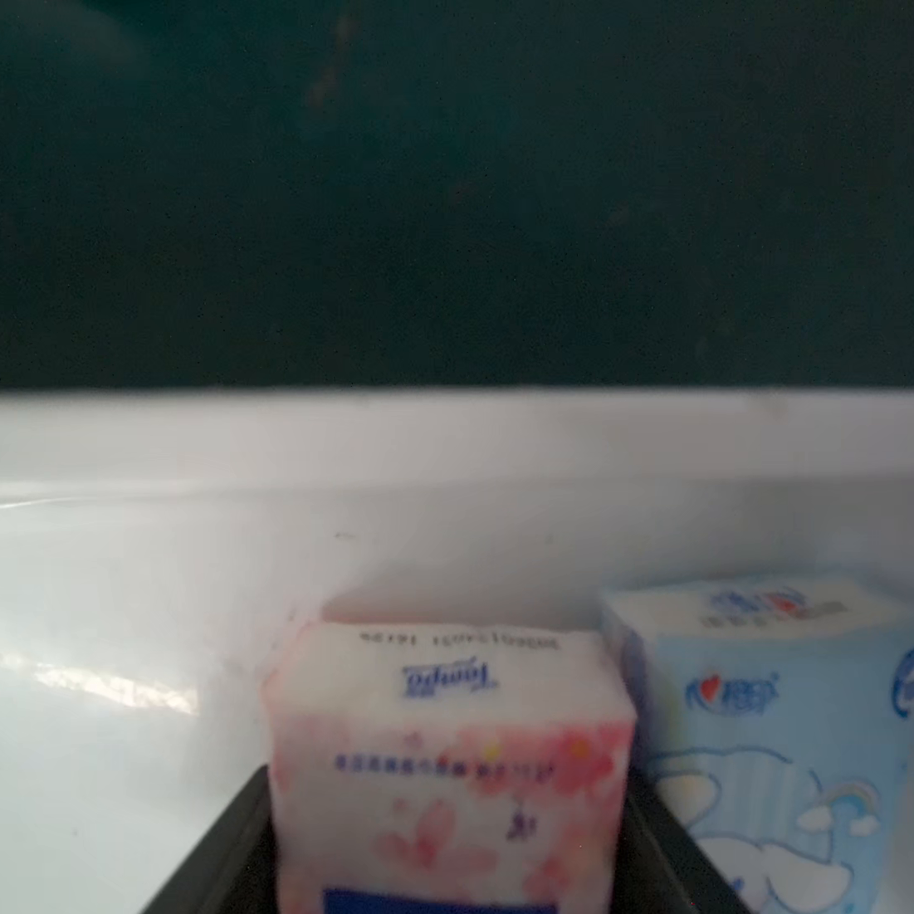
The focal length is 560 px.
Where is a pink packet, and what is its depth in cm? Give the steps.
Pixel: (452, 738)
Edges: (273, 809), (620, 809)
Size in the image = 620 - 273 = 347 px
Actual size: about 4.7 cm
Distance = focal length * actual size / size in the image = 560 * 4.7 / 347 = 7.6 cm
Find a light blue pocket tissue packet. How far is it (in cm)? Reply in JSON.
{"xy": [778, 672], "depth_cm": 8.5}
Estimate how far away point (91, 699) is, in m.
0.099
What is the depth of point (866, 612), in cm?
9.3
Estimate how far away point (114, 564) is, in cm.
9.6
